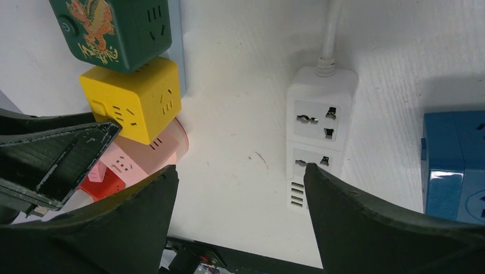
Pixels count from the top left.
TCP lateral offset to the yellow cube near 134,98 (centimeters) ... 8 left
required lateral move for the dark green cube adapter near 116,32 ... left
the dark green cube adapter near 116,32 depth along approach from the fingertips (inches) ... 3
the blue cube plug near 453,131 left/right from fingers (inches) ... 5 right
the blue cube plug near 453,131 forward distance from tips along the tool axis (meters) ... 0.02
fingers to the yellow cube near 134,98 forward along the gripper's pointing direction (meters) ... 0.07
